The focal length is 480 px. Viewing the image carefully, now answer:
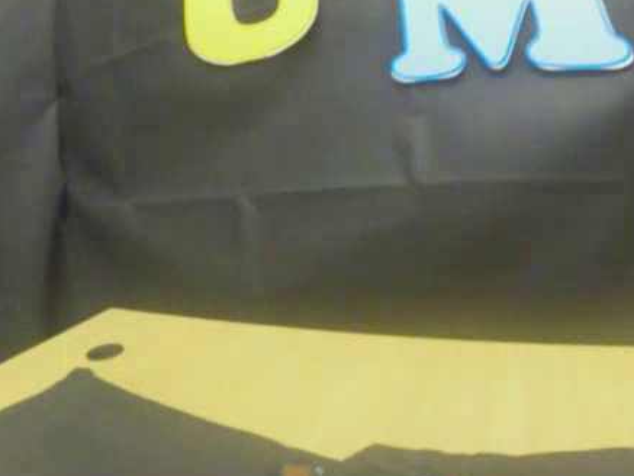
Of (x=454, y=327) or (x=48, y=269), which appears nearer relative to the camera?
(x=454, y=327)

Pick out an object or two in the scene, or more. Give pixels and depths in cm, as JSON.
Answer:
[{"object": "pale wooden worktop", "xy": [498, 391], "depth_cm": 44.4}]

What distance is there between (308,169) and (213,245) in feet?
0.904

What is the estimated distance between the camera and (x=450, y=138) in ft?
2.335

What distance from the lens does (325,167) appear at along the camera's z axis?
82.0 centimetres

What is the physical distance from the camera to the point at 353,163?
794 mm

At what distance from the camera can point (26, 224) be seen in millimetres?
1088

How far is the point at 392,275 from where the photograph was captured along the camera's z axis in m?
0.790

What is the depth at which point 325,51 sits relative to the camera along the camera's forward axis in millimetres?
787

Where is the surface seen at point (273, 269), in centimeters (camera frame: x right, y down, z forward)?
(-8.1, 6.4, 89.9)

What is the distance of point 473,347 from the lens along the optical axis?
567 mm

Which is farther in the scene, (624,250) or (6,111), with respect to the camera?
(6,111)

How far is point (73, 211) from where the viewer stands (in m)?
1.158

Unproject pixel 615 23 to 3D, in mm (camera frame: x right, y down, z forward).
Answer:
(439, -392, 551)

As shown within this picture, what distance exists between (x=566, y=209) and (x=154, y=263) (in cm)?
84.1

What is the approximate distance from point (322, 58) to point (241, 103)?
187 mm

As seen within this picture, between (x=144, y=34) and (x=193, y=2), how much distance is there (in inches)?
6.04

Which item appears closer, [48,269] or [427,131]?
[427,131]
